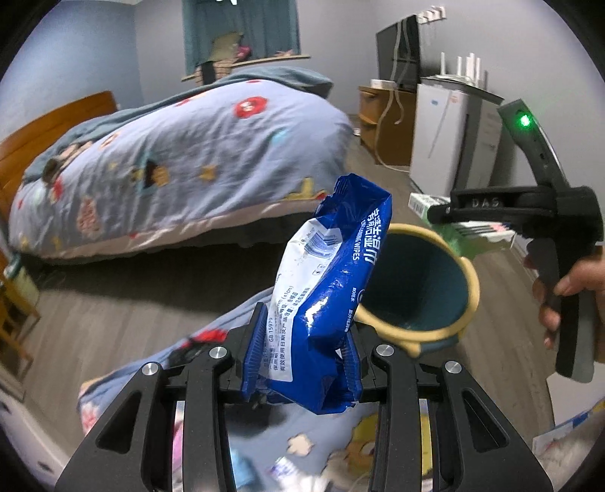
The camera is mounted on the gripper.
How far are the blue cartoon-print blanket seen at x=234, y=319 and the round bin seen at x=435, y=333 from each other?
11.6 inches
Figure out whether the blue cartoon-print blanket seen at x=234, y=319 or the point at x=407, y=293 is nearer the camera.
The blue cartoon-print blanket seen at x=234, y=319
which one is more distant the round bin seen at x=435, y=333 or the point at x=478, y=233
The round bin seen at x=435, y=333
